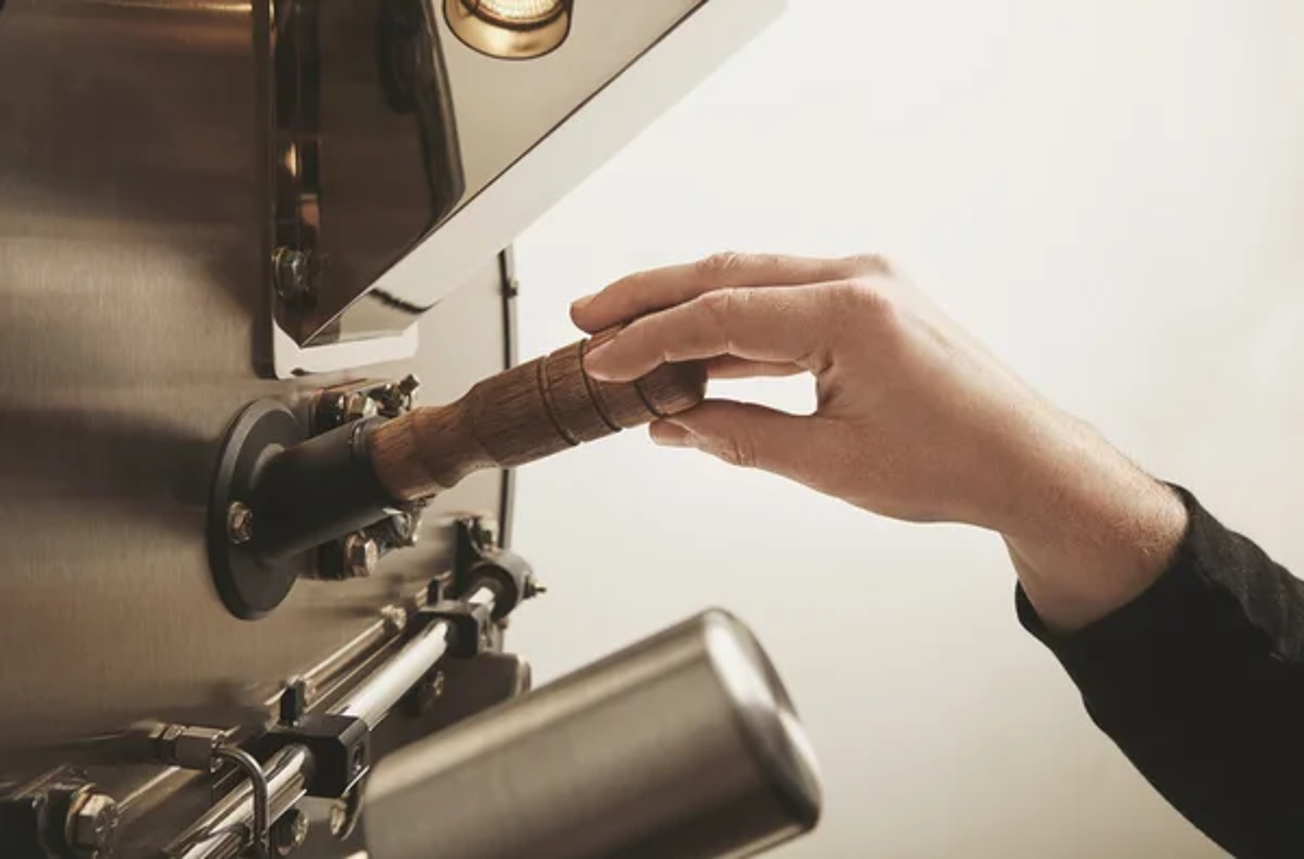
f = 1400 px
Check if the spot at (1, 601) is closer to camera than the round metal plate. yep
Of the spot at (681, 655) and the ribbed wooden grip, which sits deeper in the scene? the ribbed wooden grip
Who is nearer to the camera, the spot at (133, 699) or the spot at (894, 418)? the spot at (133, 699)
